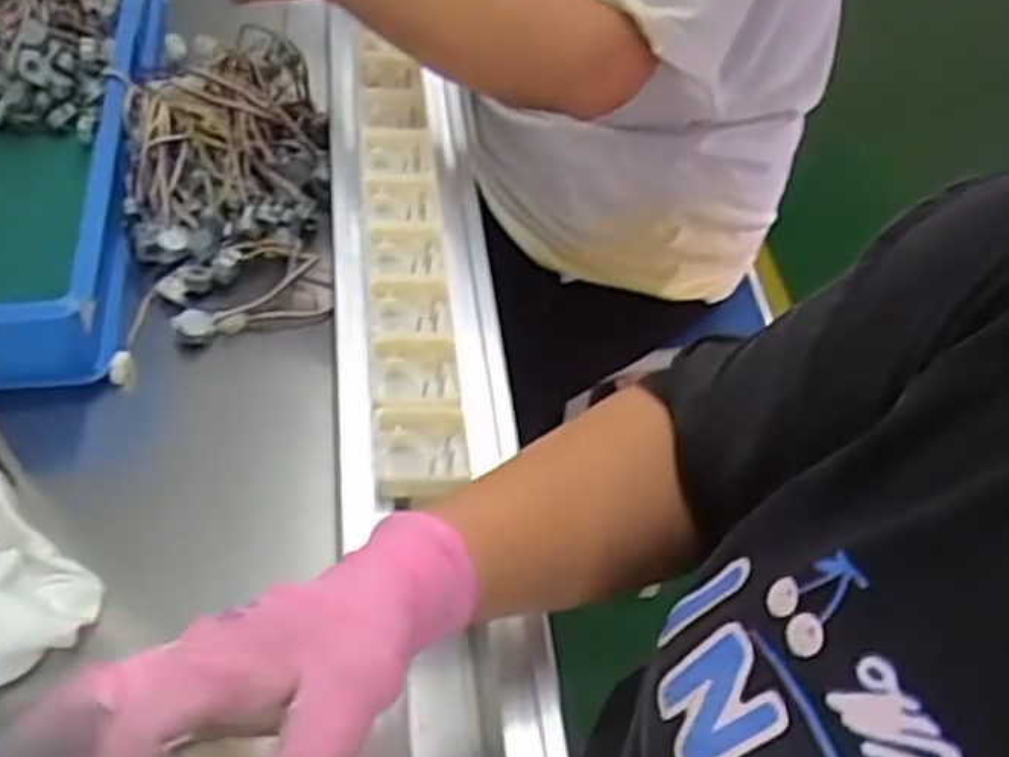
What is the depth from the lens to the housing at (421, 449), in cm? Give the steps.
Edge pixels: (373, 454), (468, 454)
True size across the line of sight ≈ 5.3 cm
Apparent size = 468 − 373 = 95 px
Focal length ≈ 920 px
Distance from the camera = focal length × true size / apparent size = 920 × 5.3 / 95 = 51.3 cm
